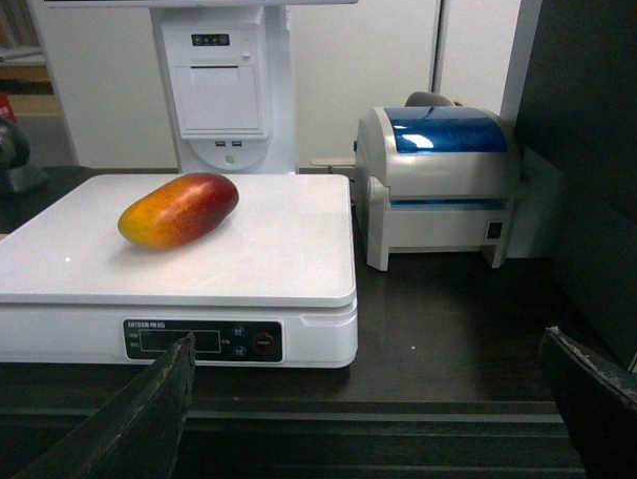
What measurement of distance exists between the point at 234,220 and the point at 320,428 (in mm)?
228

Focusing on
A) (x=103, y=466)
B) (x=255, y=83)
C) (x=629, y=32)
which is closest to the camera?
(x=103, y=466)

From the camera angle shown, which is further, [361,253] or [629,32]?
[361,253]

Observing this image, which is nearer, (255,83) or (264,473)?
(264,473)

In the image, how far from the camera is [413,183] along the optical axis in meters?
0.474

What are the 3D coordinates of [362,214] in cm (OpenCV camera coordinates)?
(5.8, -3.2, 56.3)

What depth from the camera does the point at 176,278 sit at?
1.184 ft

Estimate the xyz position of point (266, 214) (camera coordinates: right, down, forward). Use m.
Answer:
(-0.058, -0.027, 0.473)

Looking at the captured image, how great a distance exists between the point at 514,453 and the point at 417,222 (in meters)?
0.256

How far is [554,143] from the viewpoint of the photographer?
399mm

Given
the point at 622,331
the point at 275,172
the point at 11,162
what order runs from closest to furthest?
1. the point at 622,331
2. the point at 275,172
3. the point at 11,162

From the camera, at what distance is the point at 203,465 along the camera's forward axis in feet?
1.273

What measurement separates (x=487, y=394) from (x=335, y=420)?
0.442 ft

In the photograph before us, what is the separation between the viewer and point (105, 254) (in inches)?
15.62

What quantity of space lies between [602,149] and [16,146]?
33.73 inches

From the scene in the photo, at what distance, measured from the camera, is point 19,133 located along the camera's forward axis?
75.1 centimetres

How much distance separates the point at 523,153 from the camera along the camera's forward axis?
18.89 inches

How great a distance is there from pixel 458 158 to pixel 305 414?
0.311m

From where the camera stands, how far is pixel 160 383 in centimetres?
8.2

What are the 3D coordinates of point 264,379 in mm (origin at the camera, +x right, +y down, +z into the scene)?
(-48, 126, 376)

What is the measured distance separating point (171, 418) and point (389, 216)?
427 mm

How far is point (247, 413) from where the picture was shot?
14.19 inches

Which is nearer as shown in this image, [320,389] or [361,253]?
[320,389]
